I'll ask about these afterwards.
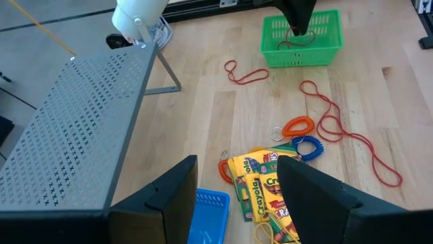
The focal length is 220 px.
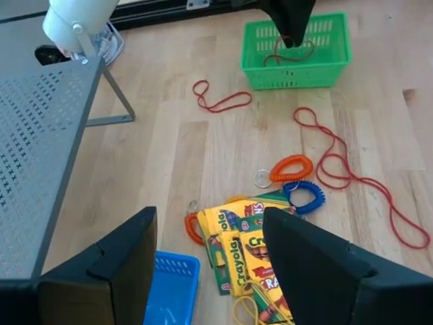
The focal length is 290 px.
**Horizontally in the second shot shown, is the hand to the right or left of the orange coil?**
Left.

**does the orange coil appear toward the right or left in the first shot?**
Right.

